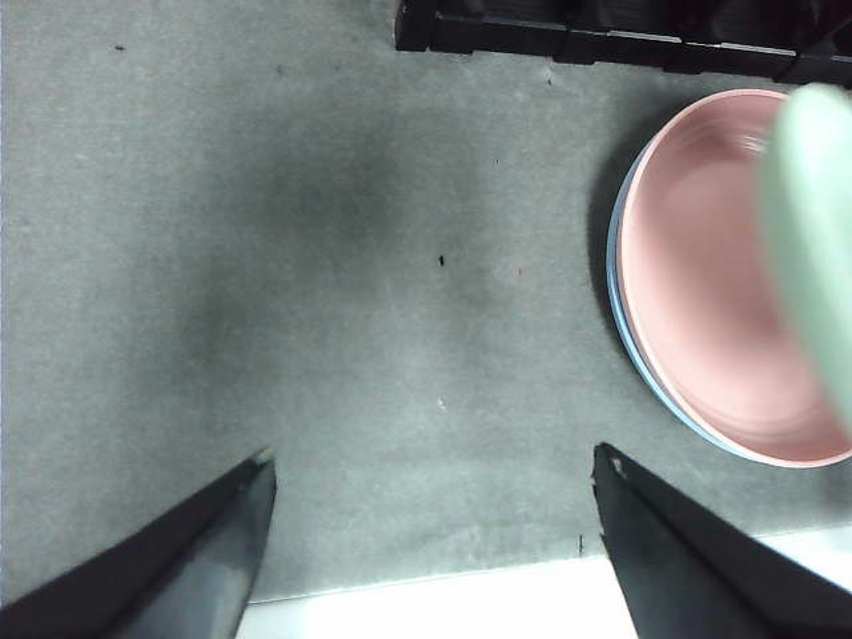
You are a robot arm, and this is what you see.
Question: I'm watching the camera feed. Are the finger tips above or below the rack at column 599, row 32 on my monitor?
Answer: below

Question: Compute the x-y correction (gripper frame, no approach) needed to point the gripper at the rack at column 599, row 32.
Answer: right 86 mm, then up 101 mm

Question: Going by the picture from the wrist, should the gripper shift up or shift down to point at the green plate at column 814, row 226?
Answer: up

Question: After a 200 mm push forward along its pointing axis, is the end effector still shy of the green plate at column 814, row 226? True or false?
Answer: false

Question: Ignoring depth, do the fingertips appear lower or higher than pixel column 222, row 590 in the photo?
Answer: higher

